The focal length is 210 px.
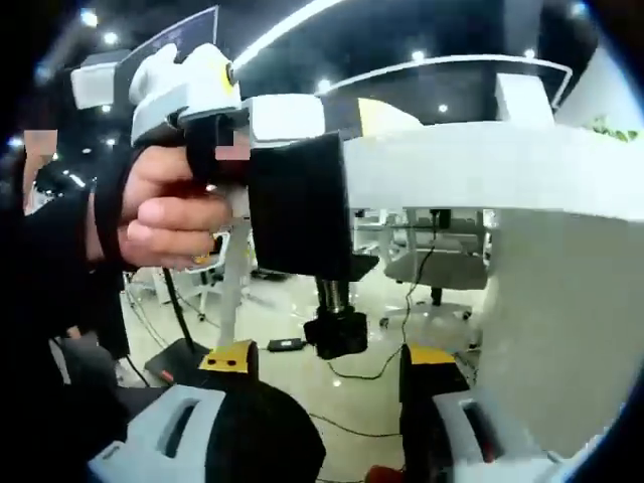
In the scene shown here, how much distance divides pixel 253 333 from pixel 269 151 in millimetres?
1325

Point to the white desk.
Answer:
(483, 161)

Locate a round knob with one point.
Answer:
[335, 330]

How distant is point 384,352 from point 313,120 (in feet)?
3.560

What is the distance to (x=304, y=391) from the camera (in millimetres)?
721

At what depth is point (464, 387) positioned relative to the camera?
53mm

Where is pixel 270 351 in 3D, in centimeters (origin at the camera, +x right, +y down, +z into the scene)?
(-32.8, 58.3, 99.6)

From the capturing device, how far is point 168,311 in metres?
1.314

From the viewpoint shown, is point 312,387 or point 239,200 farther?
point 312,387

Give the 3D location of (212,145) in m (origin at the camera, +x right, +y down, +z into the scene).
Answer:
(-0.053, -0.043, 0.077)

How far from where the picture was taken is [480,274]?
775 mm

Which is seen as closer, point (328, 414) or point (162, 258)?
point (162, 258)

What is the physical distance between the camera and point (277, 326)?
1269 mm

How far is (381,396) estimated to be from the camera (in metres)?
0.665

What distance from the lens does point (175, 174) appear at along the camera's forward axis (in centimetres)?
8.9

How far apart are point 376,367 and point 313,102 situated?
3.336 ft

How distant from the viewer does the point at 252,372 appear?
2.77 inches

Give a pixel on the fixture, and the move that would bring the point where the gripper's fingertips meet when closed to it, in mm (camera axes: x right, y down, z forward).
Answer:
[300,206], offset (-23, -69, -48)

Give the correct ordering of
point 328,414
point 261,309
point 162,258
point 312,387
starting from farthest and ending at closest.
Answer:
point 261,309, point 312,387, point 328,414, point 162,258
